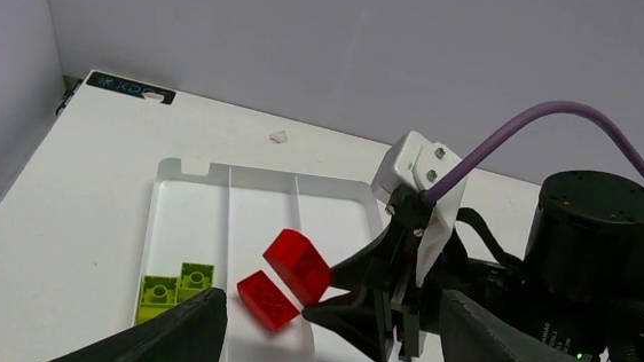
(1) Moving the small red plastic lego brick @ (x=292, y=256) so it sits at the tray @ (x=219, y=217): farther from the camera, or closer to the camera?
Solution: Farther
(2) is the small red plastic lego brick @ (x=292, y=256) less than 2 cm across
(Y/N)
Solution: N
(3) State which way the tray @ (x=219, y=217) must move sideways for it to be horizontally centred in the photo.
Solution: Right
